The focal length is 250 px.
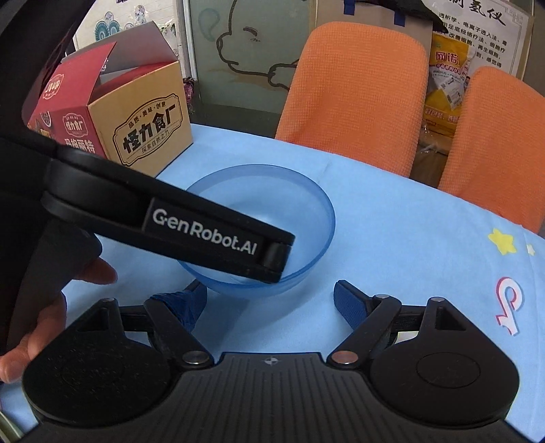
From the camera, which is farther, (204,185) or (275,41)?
(275,41)

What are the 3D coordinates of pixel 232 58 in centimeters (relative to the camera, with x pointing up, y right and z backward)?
(90.0, -22.3, -118.8)

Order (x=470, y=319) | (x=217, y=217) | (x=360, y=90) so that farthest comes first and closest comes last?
(x=360, y=90) → (x=470, y=319) → (x=217, y=217)

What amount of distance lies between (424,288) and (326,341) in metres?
0.083

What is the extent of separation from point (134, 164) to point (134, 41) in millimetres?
133

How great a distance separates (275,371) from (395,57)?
2.177 ft

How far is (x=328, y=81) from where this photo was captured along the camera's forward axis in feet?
1.902

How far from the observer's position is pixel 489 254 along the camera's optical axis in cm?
16.8

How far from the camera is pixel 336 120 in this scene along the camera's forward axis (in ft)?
2.023

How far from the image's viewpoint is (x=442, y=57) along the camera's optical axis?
630 millimetres

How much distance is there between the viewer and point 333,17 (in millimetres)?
666

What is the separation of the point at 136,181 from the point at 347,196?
0.626 ft

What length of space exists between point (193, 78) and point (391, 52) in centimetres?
128.8

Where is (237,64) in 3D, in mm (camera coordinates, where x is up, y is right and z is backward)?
(860, -190, -1203)

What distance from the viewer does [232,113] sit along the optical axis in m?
1.421

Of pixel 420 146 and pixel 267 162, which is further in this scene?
pixel 420 146

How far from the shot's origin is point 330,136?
0.650m

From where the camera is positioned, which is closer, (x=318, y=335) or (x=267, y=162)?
(x=318, y=335)

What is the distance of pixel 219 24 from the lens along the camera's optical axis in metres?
1.065

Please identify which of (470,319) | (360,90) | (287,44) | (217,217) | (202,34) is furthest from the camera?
(202,34)

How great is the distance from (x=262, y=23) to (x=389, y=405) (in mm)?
1390

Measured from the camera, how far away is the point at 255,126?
1.398m

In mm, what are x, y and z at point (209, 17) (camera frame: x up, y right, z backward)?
(1135, -351, -1047)
